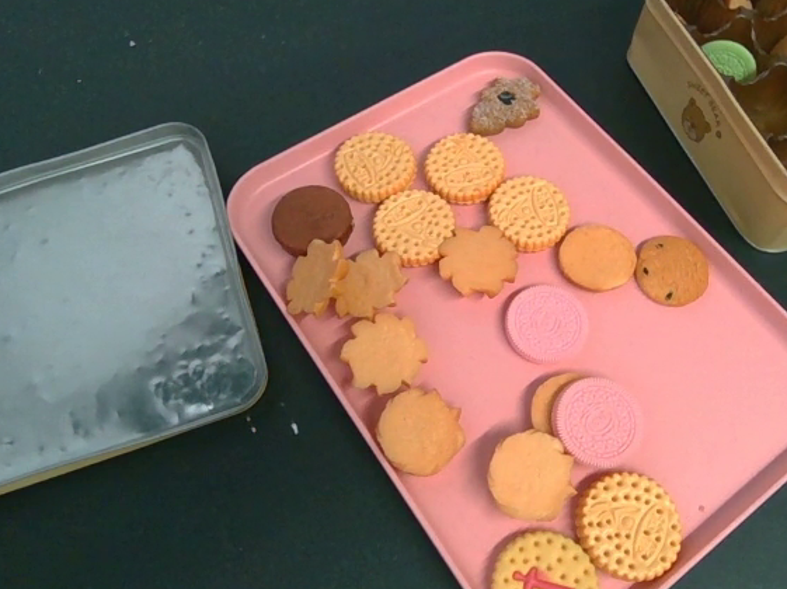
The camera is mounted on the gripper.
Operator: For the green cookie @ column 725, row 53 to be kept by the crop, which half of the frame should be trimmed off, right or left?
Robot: Left
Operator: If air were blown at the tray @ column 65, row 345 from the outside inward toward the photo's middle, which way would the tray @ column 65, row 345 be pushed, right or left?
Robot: Right
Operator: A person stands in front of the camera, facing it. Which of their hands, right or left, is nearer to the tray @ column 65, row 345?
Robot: Right
